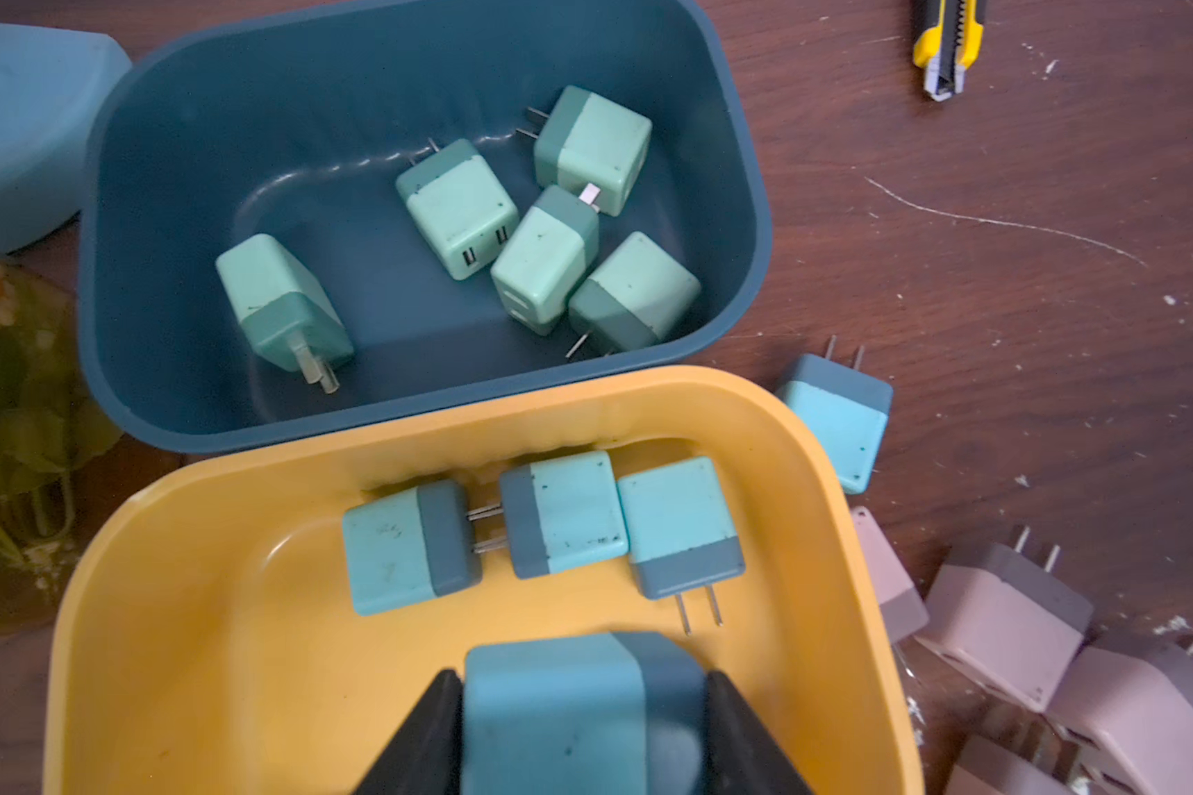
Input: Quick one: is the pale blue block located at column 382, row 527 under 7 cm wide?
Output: Yep.
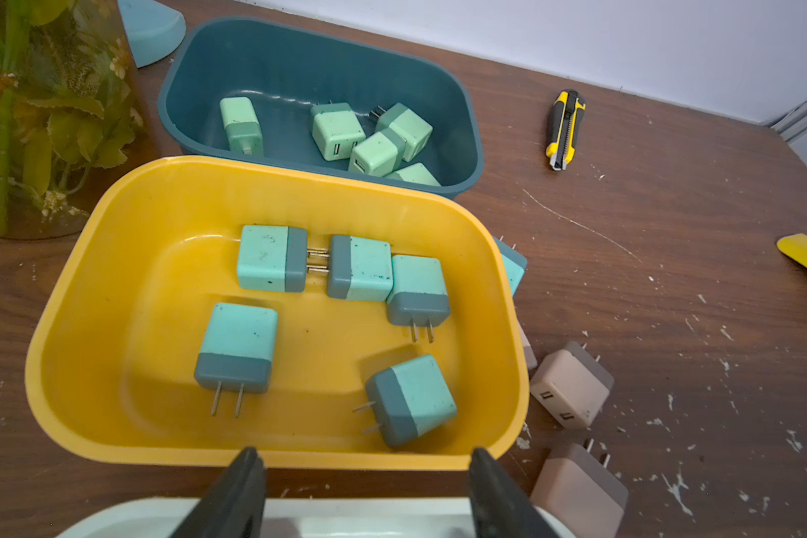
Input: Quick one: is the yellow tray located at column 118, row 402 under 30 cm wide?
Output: Yep.
